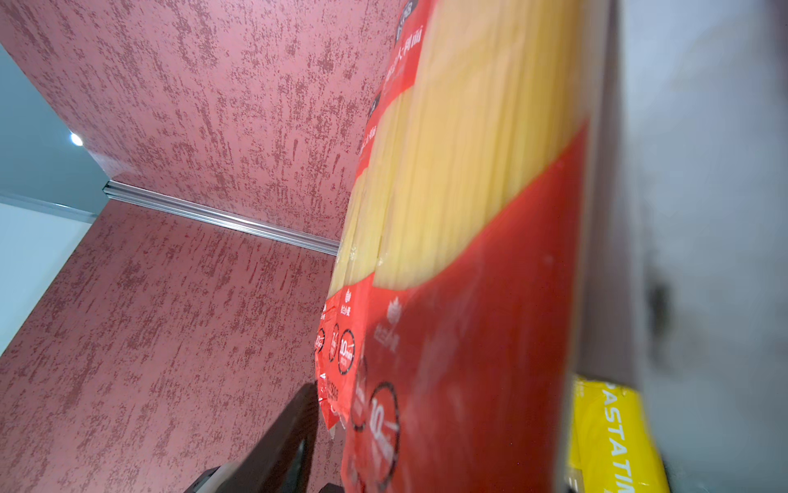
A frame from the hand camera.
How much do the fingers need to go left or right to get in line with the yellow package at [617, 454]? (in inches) The lateral move that lines the hand up with the yellow package at [617, 454] is 9.8 in right.
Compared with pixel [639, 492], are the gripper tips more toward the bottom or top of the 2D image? The gripper tips are closer to the top edge than pixel [639, 492].
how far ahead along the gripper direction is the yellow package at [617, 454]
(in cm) The approach-axis offset between the TCP and the yellow package at [617, 454] is 11.2 cm.
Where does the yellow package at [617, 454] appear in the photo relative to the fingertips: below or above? In the photo, the yellow package at [617, 454] is below the fingertips.
